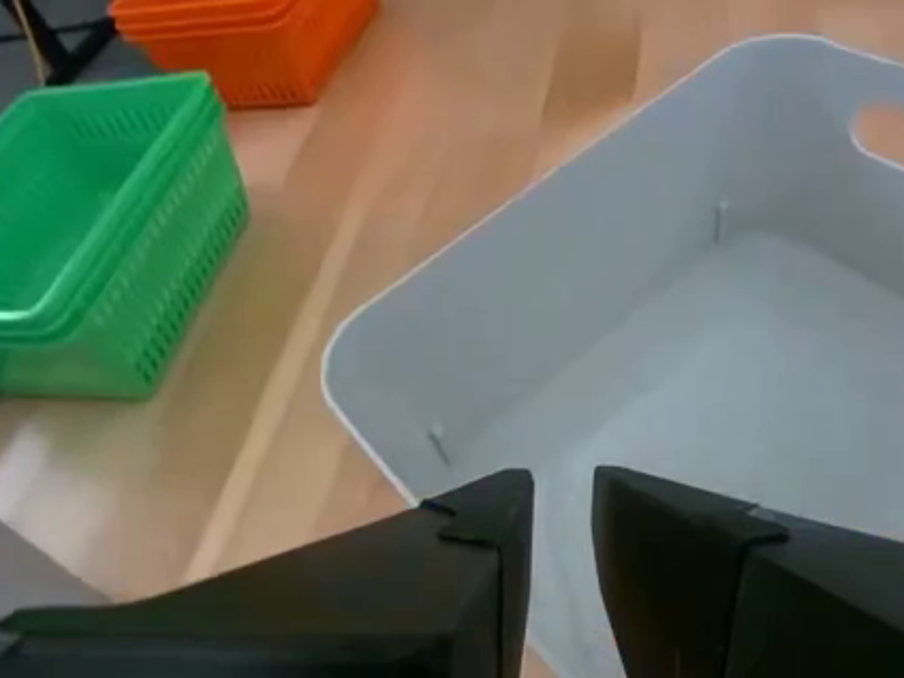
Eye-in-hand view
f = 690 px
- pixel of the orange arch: orange arch not found
